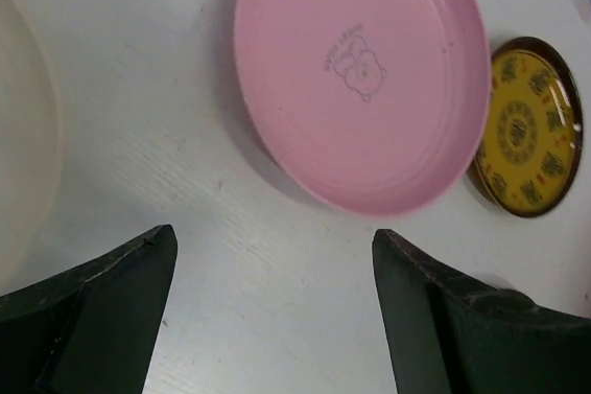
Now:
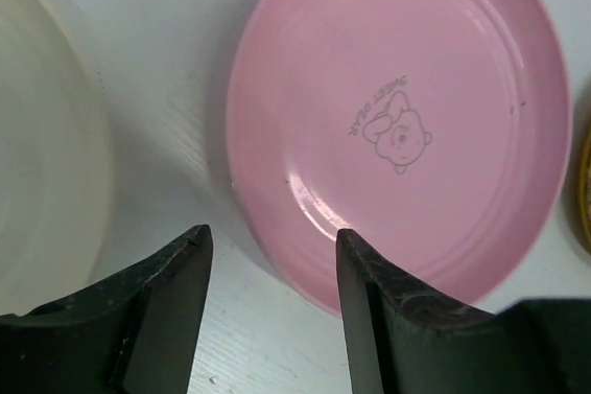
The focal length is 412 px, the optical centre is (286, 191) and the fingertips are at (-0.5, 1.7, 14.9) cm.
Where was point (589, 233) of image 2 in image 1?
[484, 181]
